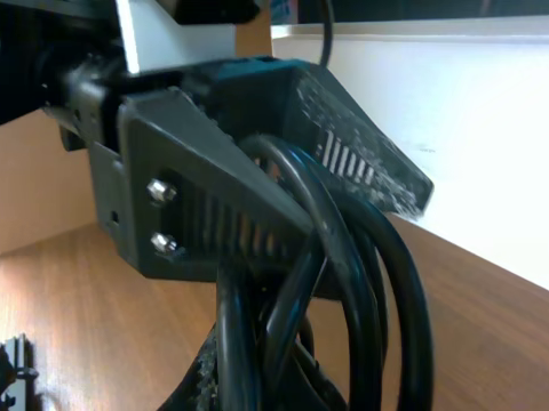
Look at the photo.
### How far is point (436, 102) from where the picture was taken? Answer in a sentence.
Its depth is about 66.9 cm.

### Which is closer: point (320, 114), point (496, 369)? Answer in a sentence.
Point (320, 114) is in front.

### What's the camera depth reading for point (167, 206)? Tell me briefly.
Estimated at 11.8 cm.

### Guess how far point (216, 57) is from the lens. Answer in a sentence.
Its depth is about 16.0 cm.

